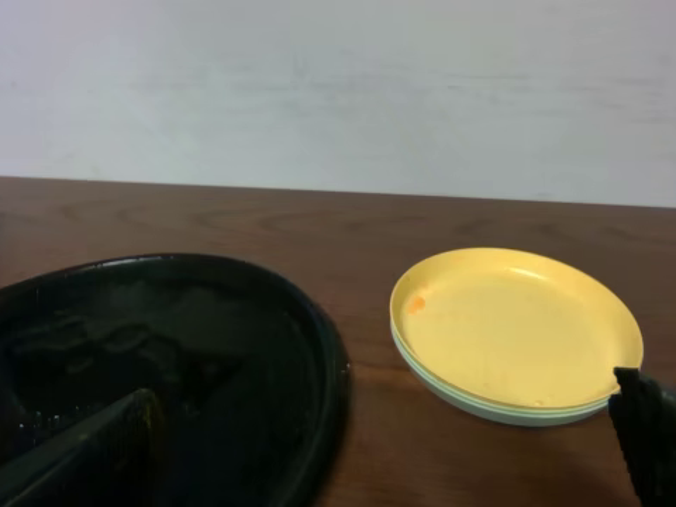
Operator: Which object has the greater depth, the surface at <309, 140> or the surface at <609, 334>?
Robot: the surface at <309, 140>
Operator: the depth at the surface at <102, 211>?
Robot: 0.621 m
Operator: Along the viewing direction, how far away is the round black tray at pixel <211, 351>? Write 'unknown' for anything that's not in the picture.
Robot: 0.365 m
